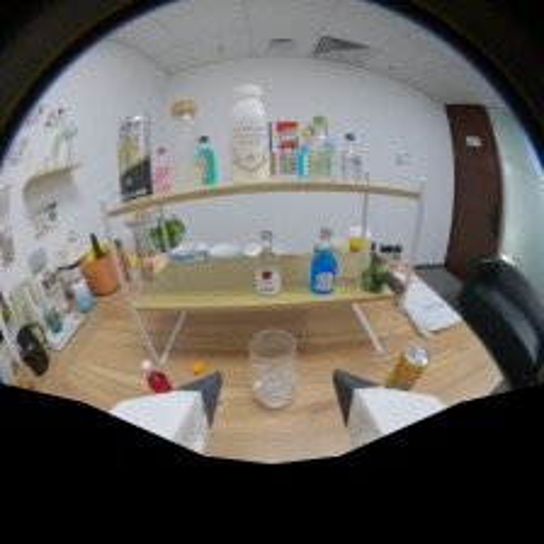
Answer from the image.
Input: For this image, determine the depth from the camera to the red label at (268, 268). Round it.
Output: about 30 cm
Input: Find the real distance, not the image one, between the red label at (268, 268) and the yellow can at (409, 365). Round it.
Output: about 27 cm
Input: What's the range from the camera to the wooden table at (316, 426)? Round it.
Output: about 26 cm
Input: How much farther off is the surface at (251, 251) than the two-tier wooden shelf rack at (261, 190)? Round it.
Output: about 50 cm
